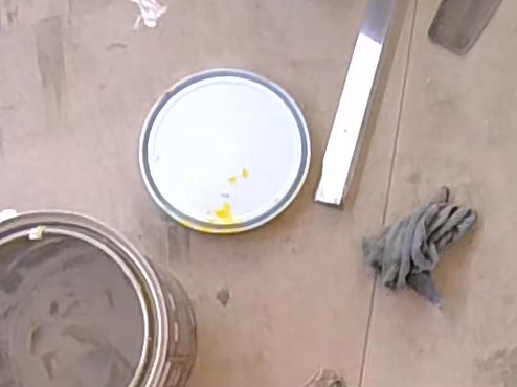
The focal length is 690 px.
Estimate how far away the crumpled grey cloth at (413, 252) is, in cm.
56.5
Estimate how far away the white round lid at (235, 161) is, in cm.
59.5
